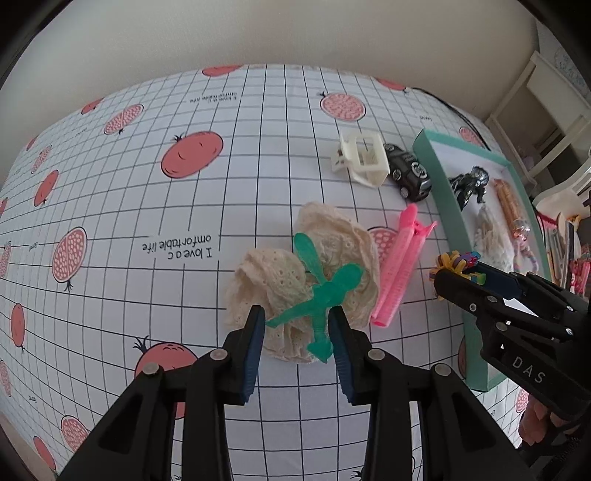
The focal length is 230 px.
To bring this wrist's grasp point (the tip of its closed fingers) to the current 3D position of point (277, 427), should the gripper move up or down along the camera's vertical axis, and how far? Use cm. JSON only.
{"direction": "down", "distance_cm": 9.1}

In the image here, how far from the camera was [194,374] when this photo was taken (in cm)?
6.4

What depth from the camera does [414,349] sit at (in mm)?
155

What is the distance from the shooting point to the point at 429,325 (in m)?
0.161

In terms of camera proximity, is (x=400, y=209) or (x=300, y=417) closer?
(x=300, y=417)

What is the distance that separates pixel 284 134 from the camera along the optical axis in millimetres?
210

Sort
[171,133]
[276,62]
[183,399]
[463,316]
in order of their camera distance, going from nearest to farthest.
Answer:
1. [183,399]
2. [463,316]
3. [171,133]
4. [276,62]

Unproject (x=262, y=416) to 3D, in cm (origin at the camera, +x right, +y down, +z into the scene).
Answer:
(-2.3, 11.6, 13.1)

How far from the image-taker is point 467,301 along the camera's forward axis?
0.106m

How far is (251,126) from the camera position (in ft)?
0.693

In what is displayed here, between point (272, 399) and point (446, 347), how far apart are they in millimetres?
153

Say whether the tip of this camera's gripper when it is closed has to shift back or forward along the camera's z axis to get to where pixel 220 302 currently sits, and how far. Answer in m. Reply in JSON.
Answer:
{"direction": "forward", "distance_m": 0.023}

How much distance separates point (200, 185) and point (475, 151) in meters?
0.355

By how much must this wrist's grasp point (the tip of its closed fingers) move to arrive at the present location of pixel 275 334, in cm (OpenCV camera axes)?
(-1.1, 1.4, 0.0)

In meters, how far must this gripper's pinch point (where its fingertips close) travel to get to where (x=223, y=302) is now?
0.056

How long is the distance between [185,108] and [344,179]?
0.216 meters

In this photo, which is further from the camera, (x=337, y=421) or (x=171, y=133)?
(x=171, y=133)

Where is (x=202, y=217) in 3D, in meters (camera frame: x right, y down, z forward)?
(-0.075, -0.029, 0.173)

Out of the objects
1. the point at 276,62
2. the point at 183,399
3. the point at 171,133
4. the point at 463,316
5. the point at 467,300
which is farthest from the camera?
the point at 276,62

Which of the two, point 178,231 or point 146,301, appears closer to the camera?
point 146,301

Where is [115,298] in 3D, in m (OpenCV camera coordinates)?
(-0.150, 0.037, 0.144)

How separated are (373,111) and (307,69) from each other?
0.432 ft

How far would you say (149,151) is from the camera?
193mm

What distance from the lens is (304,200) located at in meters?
0.186

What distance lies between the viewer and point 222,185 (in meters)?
0.185

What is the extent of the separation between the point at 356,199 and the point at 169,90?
313mm

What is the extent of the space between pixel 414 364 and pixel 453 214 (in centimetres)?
14.0
